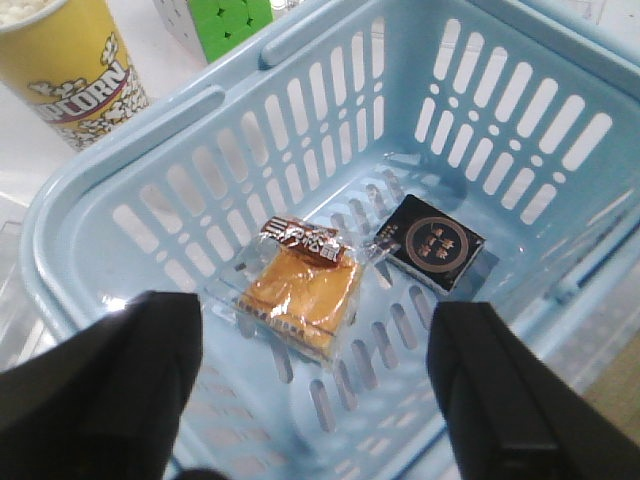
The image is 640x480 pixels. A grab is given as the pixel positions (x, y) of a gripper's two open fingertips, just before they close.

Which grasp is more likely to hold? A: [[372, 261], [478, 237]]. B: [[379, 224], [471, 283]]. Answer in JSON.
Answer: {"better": "B", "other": "blocked"}

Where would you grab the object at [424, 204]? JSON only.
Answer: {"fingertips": [[380, 224], [475, 276]]}

